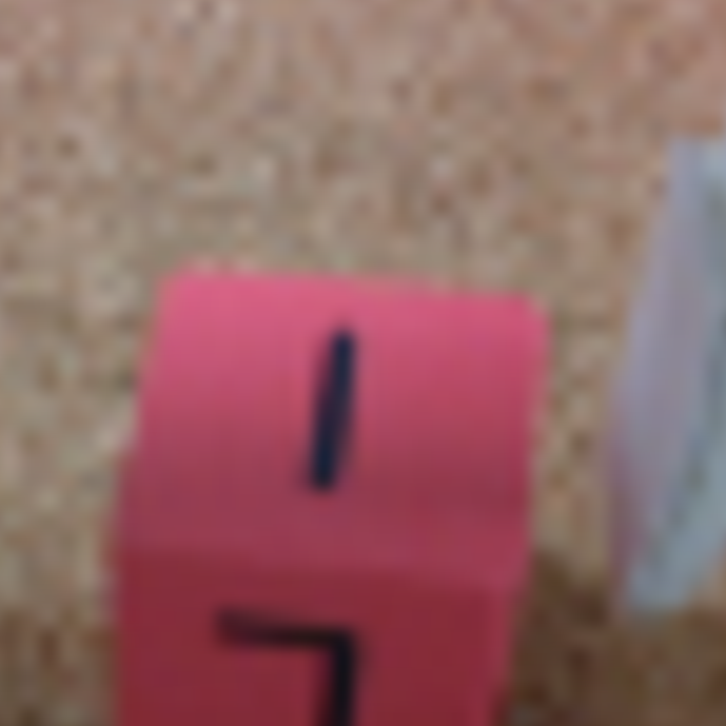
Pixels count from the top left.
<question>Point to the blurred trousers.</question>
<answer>not visible</answer>
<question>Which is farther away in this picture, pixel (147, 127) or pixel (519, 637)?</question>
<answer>pixel (147, 127)</answer>
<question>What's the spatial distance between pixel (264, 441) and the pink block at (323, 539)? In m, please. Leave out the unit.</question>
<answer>0.011</answer>
